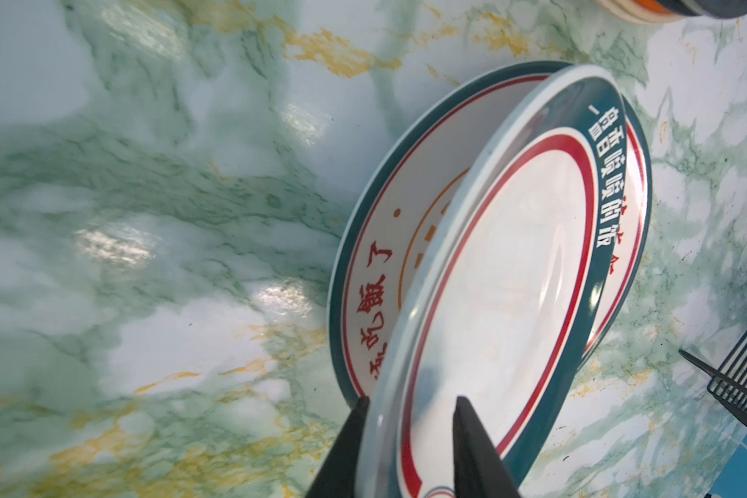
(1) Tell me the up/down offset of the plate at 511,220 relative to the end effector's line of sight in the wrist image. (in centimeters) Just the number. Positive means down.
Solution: -3.4
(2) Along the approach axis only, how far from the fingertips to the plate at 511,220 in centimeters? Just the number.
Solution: 5.3
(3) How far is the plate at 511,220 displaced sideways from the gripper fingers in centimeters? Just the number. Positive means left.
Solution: -4.1
